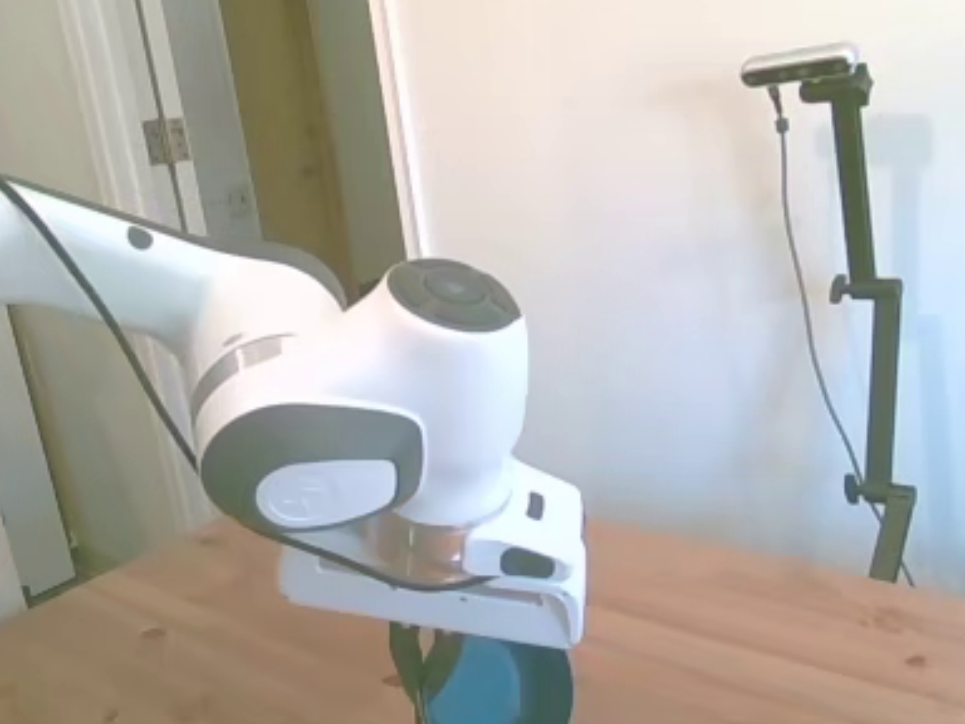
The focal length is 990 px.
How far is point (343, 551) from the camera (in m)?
0.602
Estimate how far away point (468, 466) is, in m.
0.518
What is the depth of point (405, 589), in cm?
61.4
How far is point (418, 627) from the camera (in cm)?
64.5
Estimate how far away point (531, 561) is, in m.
0.563
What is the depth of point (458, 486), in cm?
52.9
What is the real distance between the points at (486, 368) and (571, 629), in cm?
21.2
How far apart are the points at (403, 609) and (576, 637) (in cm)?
11.0
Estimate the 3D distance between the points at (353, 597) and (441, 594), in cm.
5.8
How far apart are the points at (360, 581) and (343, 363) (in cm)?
19.6
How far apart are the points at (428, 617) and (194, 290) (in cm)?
25.1
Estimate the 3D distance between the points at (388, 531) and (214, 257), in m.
0.181
